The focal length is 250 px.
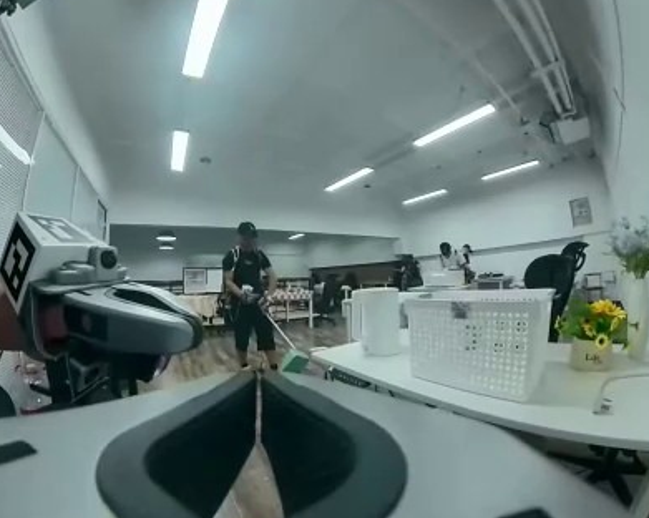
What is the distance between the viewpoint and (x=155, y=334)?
0.442 feet

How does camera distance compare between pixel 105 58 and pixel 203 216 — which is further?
pixel 203 216

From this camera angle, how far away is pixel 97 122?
260.6 centimetres

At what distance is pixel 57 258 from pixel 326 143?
5.17 metres

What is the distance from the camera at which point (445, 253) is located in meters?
4.67

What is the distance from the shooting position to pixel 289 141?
14.954ft

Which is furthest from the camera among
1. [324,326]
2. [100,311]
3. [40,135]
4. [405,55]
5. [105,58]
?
[324,326]

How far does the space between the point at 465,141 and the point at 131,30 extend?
5890 mm

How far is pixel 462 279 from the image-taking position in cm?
424.2

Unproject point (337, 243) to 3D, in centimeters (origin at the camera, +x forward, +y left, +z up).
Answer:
(685.2, -36.2, 41.9)

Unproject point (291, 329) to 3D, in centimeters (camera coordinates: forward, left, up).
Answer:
(480.9, 61.3, -138.1)

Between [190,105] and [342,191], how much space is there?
176.05 inches

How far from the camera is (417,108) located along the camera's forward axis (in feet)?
12.65

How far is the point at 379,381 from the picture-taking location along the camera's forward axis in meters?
0.68

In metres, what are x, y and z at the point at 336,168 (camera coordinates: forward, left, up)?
(5.872, -0.329, 2.141)

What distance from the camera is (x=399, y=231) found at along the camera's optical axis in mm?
7482

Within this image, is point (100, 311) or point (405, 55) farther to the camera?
point (405, 55)

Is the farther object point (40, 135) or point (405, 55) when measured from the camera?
point (405, 55)

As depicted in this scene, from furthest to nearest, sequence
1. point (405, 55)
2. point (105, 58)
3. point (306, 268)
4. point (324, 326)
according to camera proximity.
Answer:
point (306, 268) > point (324, 326) > point (405, 55) > point (105, 58)

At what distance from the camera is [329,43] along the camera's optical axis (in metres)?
2.49

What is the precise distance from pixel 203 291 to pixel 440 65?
500.1cm

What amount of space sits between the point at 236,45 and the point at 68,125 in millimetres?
2201

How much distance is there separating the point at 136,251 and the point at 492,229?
8763mm
